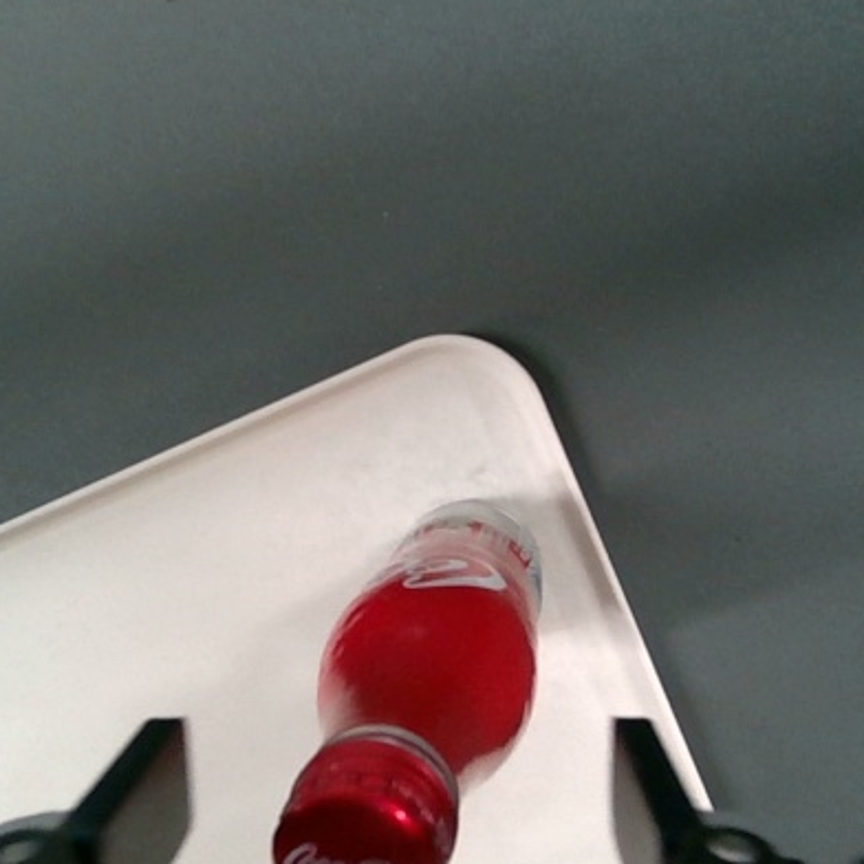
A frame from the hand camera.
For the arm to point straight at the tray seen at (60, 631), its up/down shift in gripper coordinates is 3 centimetres down.
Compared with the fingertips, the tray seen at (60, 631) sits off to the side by 14 centimetres to the left.
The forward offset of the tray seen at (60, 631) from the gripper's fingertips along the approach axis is 16 centimetres.
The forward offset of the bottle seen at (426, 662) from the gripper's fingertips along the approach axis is 2 centimetres.
